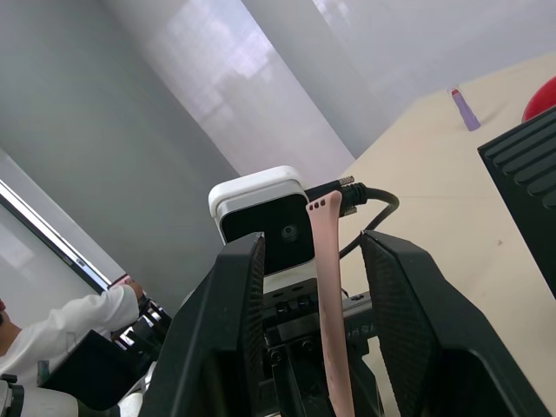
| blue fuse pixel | not in this picture |
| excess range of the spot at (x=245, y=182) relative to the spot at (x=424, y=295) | 3.7 inches |
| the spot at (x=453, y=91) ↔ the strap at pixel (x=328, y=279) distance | 20.8 inches |
